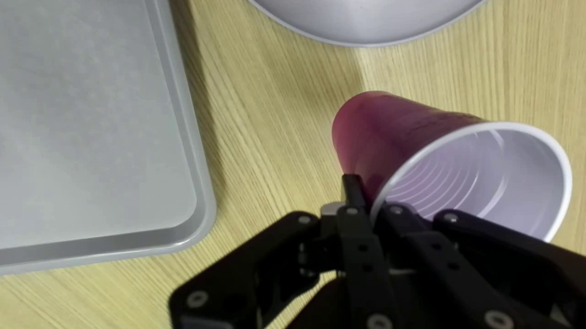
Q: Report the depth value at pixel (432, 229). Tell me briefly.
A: 12.3 cm, roughly.
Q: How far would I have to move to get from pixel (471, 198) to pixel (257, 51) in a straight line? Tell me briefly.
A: Looks like 18.3 cm.
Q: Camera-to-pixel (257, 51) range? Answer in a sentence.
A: I'd say 26.1 cm.
